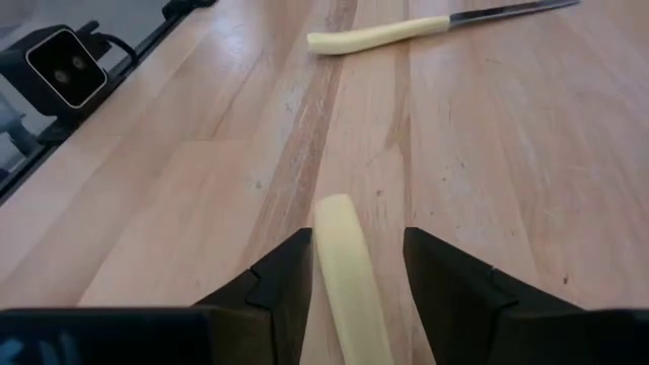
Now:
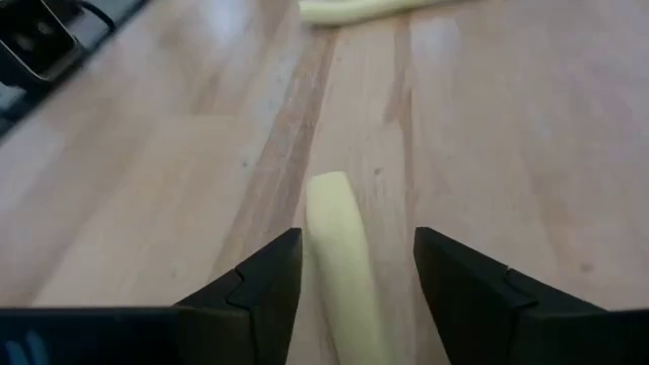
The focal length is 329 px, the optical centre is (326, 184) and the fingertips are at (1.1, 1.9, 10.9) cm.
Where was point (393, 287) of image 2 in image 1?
[394, 299]
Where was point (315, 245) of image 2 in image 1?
[323, 260]
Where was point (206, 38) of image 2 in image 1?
[220, 68]
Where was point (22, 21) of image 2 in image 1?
[60, 57]
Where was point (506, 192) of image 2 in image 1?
[496, 212]
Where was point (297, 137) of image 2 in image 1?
[306, 161]
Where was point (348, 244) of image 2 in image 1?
[352, 259]
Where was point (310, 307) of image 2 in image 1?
[320, 317]
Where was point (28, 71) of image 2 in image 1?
[63, 101]
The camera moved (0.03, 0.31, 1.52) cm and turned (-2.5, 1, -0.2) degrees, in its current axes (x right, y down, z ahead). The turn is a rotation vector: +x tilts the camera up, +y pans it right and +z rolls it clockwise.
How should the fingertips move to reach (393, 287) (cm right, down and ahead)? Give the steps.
Same point in image 1: (394, 299)
Lens distortion: small
With the camera's turn undone = (394, 299) rotated by (2.5, -1, 0.2) degrees = (387, 283)
Parallax in x = 387 - 393 = -6 px, too small to triangulate
Estimated depth ≈ 11.1 cm
Right of the camera = (x - centre x) · depth / focal length = (393 - 326) · 11.1 / 329 = 2.3 cm
Down from the camera = (y - centre y) · depth / focal length = (287 - 184) · 11.1 / 329 = 3.5 cm
Offset = (right, down, depth) - fingertips = (2.3, 3.5, 11.1) - (1.1, 1.9, 10.9) = (1.2, 1.6, 0.2) cm
Is that point where the fingertips would close? maybe
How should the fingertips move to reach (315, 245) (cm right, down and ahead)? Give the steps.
Same point in image 1: (323, 260)
Lens distortion: small
With the camera's turn undone = (323, 260) rotated by (2.5, -1, 0.2) degrees = (317, 245)
Parallax in x = 317 - 315 = 2 px, too small to triangulate
Estimated depth ≈ 11.4 cm
Right of the camera = (x - centre x) · depth / focal length = (315 - 326) · 11.4 / 329 = -0.4 cm
Down from the camera = (y - centre y) · depth / focal length = (245 - 184) · 11.4 / 329 = 2.1 cm
Offset = (right, down, depth) - fingertips = (-0.4, 2.1, 11.4) - (1.1, 1.9, 10.9) = (-1.5, 0.2, 0.5) cm
Is that point where the fingertips would close? yes
